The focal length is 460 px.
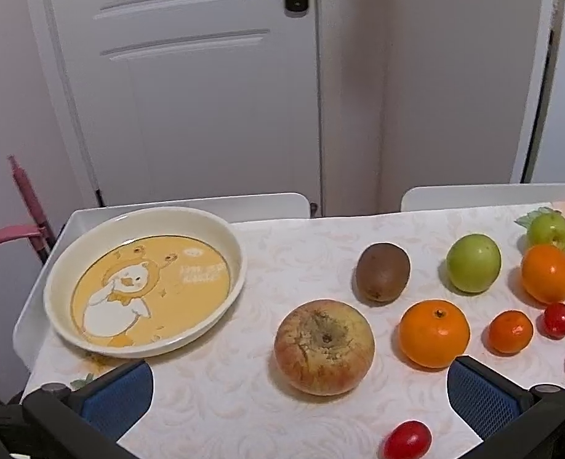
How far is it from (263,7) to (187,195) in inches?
26.30

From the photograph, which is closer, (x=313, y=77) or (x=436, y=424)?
(x=436, y=424)

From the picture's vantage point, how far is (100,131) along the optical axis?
53.41 inches

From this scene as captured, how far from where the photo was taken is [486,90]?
61.9cm

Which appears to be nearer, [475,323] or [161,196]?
[475,323]

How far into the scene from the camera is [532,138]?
0.555 meters

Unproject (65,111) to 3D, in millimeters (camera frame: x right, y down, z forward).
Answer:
(-681, -376, 1298)

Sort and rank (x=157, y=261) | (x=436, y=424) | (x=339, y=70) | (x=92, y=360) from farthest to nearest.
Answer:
(x=339, y=70) → (x=157, y=261) → (x=92, y=360) → (x=436, y=424)

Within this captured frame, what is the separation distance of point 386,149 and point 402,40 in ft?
1.276

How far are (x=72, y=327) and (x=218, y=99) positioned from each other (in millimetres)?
1047

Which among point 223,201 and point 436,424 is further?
point 223,201

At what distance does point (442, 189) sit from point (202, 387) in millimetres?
332

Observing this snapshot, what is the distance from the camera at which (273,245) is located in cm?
48.4

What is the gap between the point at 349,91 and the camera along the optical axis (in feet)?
4.301

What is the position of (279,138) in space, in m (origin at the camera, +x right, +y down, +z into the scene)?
(-0.010, -0.282, 1.403)

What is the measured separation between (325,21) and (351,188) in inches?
22.43

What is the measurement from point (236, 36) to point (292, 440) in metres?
1.144

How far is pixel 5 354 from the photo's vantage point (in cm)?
95.5

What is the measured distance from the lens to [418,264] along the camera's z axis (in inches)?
17.69

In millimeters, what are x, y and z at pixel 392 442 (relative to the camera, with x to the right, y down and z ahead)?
(73, 142, 278)

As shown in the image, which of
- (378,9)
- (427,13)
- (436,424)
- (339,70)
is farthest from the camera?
(339,70)

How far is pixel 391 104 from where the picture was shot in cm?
125.4

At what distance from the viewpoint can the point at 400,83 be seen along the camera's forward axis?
1.105 meters
